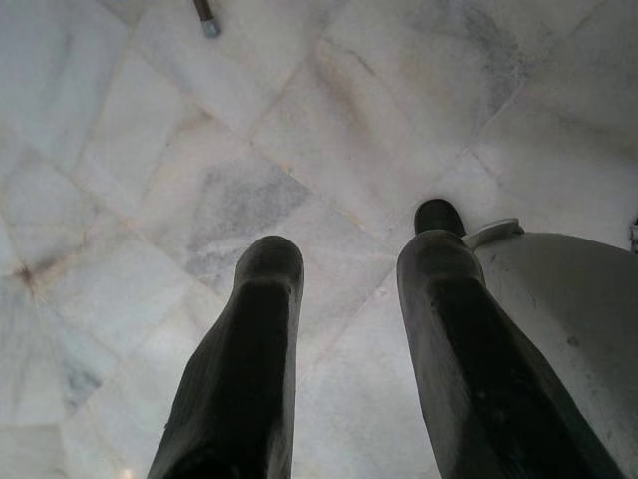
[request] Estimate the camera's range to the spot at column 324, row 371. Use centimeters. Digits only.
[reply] 64.1
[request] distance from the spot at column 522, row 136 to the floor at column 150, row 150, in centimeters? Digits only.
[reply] 55.8
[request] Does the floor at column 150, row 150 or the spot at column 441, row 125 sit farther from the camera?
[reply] floor at column 150, row 150
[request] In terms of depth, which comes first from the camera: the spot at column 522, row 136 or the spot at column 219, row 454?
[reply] spot at column 219, row 454
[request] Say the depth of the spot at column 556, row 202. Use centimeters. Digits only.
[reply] 54.7
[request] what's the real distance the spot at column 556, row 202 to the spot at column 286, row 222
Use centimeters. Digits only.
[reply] 38.1
